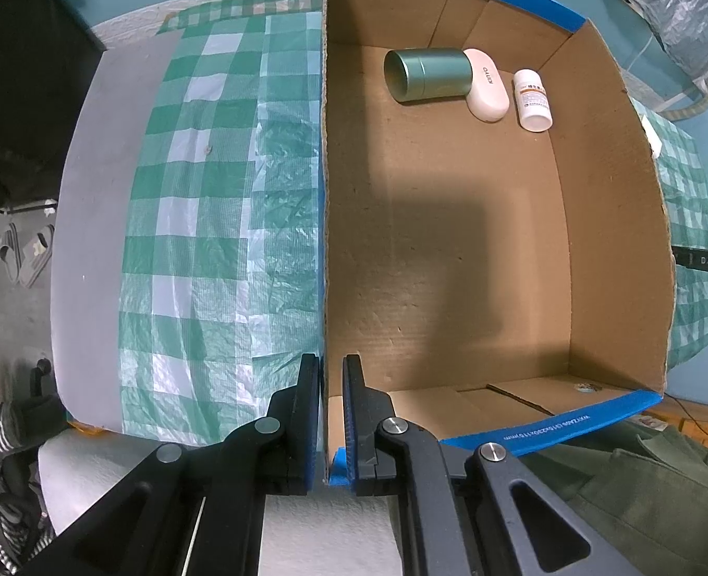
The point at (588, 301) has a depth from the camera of 22.1 cm.
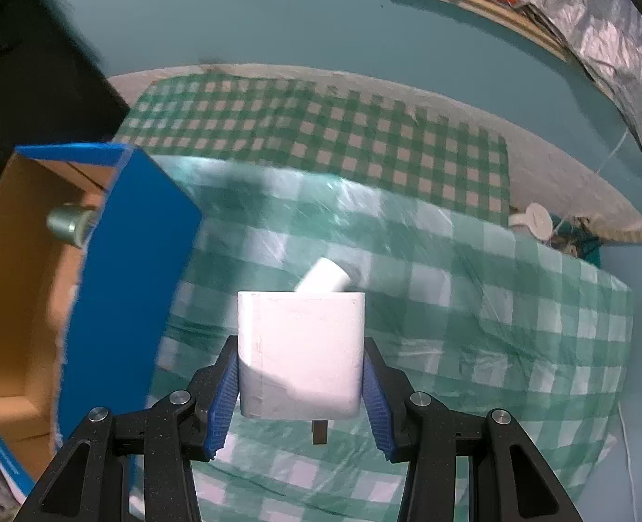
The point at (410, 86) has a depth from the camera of 61.3 cm.
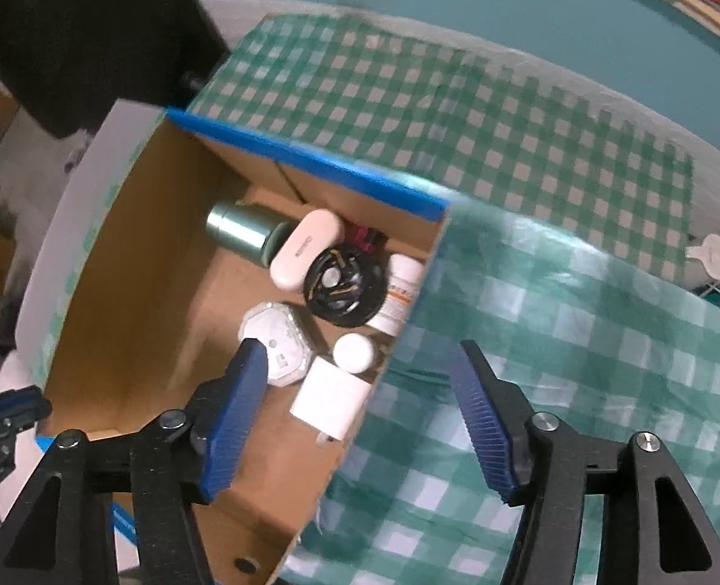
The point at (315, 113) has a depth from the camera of 73.8 cm.
